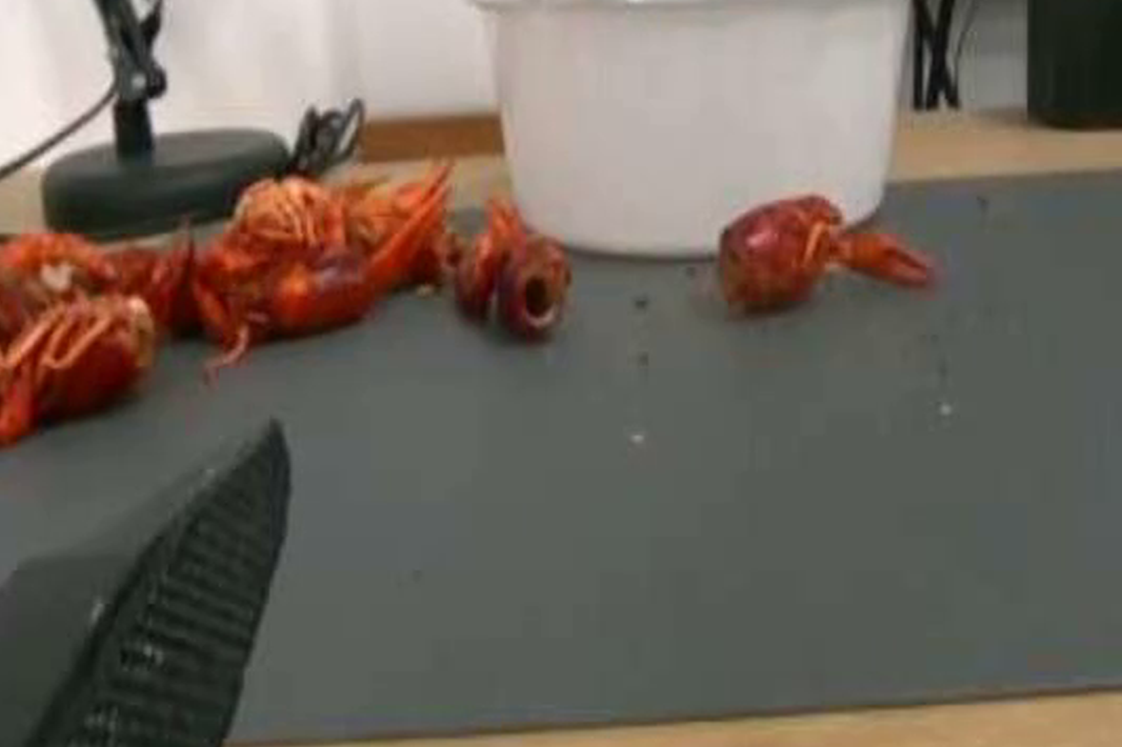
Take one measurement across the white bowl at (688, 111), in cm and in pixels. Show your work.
Actual span ≈ 18.4 cm
Opposite edges: (502, 122), (900, 100)
Span in the image = √((900 − 502)² + (122 − 100)²) = 399 px
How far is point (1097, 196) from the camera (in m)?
0.520
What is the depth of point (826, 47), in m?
0.431
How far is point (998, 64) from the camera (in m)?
2.671
